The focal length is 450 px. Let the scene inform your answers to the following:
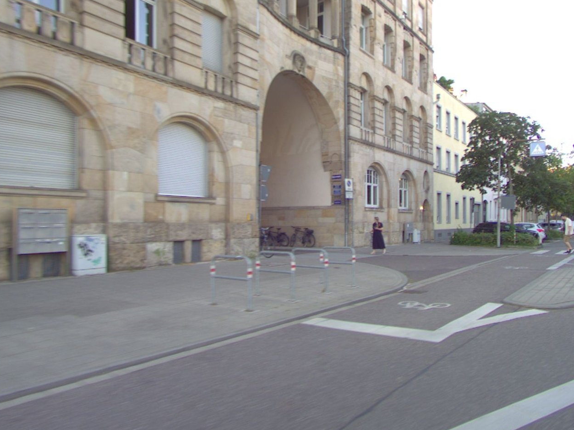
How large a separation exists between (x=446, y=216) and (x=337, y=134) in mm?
17329

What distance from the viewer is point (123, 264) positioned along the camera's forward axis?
12187 mm

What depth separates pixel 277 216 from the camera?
84.0 ft

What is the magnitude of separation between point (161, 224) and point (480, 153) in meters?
24.2

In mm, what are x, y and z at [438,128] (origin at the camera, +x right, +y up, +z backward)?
(11542, 6344, -35056)

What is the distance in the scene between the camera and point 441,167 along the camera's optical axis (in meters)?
35.1

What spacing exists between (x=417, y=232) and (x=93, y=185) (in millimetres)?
23124

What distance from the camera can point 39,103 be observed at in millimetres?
10977

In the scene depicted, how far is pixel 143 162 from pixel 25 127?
10.2ft

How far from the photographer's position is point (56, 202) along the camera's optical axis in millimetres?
10991

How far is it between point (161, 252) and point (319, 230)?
11.8m

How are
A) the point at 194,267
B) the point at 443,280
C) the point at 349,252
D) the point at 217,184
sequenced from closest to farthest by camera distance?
the point at 443,280 < the point at 194,267 < the point at 217,184 < the point at 349,252

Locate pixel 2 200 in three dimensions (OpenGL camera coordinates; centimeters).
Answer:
(-637, 32, -998)

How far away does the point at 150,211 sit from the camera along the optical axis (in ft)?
43.6

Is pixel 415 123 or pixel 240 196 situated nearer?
pixel 240 196

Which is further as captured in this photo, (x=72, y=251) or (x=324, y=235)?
(x=324, y=235)

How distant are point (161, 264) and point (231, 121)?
216 inches

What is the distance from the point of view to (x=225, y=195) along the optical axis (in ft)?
52.2

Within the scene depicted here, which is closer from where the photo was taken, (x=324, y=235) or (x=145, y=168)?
(x=145, y=168)

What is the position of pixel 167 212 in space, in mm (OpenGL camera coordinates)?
(-3640, 85, -13764)

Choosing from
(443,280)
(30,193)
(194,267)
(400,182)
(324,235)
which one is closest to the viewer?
(30,193)

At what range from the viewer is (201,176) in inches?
604

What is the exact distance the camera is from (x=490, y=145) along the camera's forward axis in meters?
28.5
